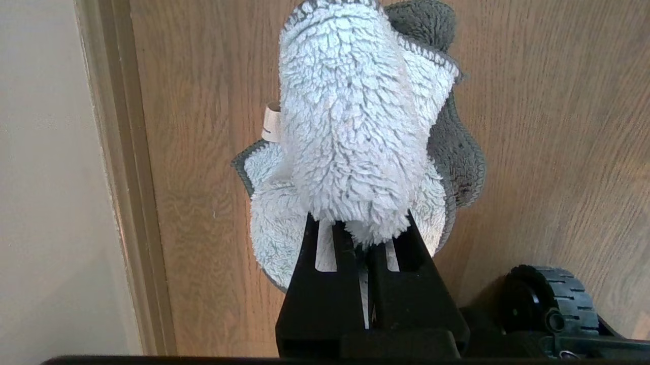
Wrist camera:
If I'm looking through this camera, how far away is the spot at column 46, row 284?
roughly 0.358 meters
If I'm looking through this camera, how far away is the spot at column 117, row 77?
roughly 0.382 meters
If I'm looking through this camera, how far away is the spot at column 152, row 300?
roughly 0.502 meters
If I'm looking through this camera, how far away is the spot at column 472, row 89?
roughly 0.411 meters
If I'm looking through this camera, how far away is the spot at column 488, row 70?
roughly 0.403 meters
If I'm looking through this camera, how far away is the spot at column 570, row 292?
roughly 0.426 meters
